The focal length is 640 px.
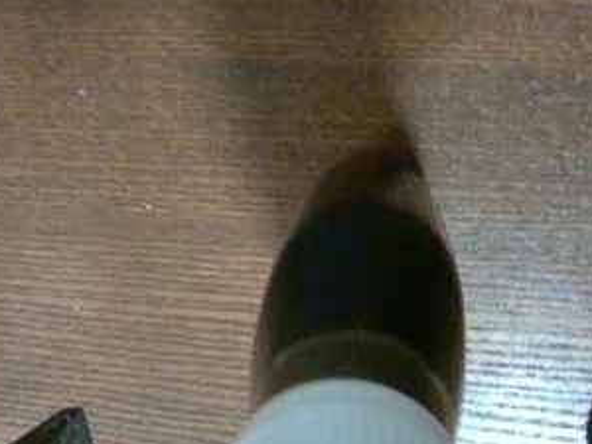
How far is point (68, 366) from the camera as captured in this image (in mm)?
188

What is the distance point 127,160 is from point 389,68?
7.2 centimetres

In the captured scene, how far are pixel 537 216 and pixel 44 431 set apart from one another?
0.404ft

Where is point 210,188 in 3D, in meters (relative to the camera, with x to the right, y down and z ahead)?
(-0.022, -0.009, 0.168)

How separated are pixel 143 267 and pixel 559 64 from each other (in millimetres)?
119

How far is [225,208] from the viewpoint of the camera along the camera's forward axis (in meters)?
0.169

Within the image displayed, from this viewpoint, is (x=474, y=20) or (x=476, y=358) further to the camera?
(x=476, y=358)

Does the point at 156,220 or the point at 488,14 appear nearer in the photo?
the point at 488,14

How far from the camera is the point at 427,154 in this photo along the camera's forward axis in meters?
0.158

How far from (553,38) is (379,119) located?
0.147ft

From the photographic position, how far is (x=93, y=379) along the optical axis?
0.188 m

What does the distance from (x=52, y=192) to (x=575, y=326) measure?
143mm

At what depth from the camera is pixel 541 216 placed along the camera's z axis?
159mm

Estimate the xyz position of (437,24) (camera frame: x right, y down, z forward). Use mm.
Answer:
(34, -47, 150)

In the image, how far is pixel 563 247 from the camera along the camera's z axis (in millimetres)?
161

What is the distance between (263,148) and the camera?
6.42 inches

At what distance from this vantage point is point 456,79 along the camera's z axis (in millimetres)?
153

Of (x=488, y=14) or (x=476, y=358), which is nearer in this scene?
(x=488, y=14)

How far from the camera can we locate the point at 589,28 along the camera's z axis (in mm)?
146

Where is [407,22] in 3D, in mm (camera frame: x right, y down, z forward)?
(27, -47, 151)
